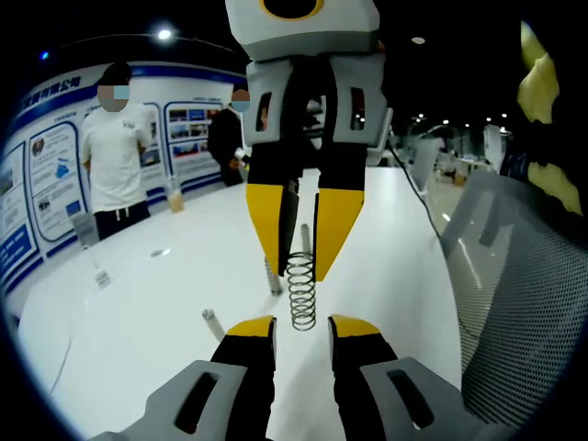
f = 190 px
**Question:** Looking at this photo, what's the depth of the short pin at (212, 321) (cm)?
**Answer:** Seen from the camera, the short pin at (212, 321) lies at a depth of 14.3 cm.

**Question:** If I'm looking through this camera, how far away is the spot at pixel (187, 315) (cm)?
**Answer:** Measured from the camera, the spot at pixel (187, 315) is 21.3 cm away.

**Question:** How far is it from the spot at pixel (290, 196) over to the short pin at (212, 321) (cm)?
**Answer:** Straight-line distance, the spot at pixel (290, 196) to the short pin at (212, 321): 12.9 cm.

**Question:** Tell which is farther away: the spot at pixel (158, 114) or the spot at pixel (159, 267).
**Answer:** Of the spot at pixel (158, 114) and the spot at pixel (159, 267), the more distant from the viewpoint is the spot at pixel (158, 114).

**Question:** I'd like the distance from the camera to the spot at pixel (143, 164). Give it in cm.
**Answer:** Relative to the camera, the spot at pixel (143, 164) sits at a depth of 151.6 cm.

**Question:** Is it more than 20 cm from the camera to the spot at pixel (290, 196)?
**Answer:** No

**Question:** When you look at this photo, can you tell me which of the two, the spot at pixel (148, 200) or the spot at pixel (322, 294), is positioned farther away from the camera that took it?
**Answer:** Between the spot at pixel (148, 200) and the spot at pixel (322, 294), the more distant from the lens is the spot at pixel (148, 200).

